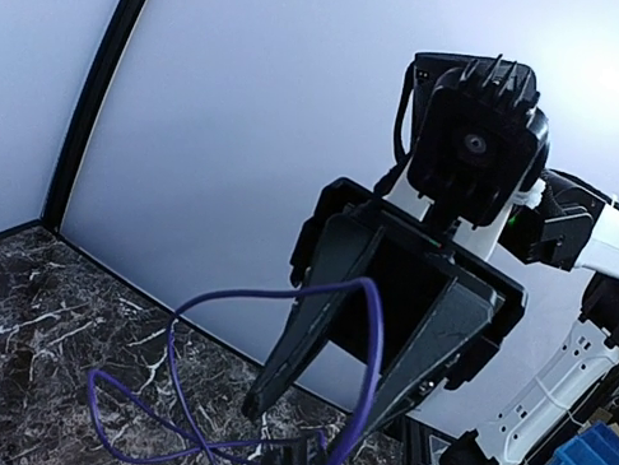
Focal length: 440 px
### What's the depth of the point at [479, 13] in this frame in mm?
538 mm

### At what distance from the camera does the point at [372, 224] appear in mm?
170 mm

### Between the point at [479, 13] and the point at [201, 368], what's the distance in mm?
637 mm

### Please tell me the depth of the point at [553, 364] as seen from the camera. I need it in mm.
426 mm

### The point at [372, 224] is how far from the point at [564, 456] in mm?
659 mm

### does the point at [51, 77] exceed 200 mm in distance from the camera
Yes

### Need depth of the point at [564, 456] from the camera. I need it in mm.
558 mm

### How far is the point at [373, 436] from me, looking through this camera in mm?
620 mm

